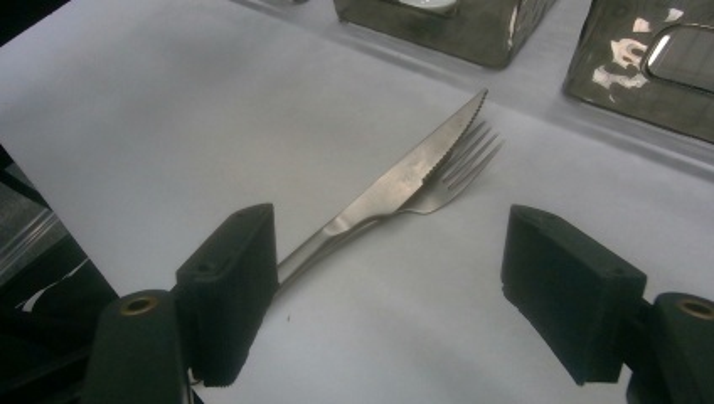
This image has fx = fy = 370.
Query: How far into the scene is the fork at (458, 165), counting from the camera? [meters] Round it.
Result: Roughly 0.22 meters from the viewpoint.
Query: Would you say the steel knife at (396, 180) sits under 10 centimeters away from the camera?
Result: no
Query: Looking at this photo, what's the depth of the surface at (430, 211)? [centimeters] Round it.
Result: Roughly 21 centimeters.
